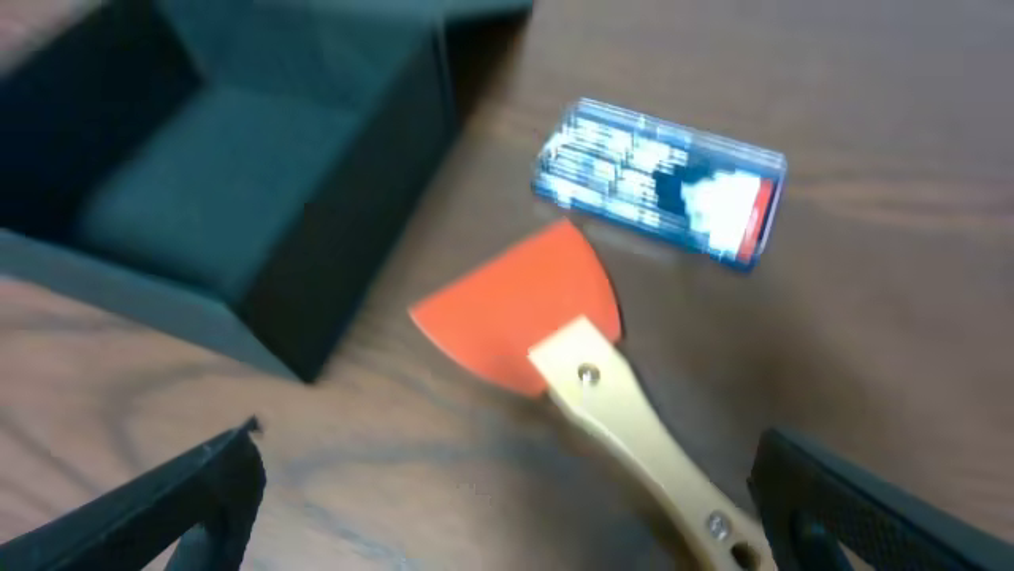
Whats the length of the small blue-and-white flat packet
In cm, please.
=> 13.6
Identify whichever of the small blue-and-white flat packet and the wooden handle lies farther from the camera.
=> small blue-and-white flat packet
I'm wondering how far the small blue-and-white flat packet near column 658, row 180 is from the wooden handle near column 628, row 425. In cm, please.
=> 15.0
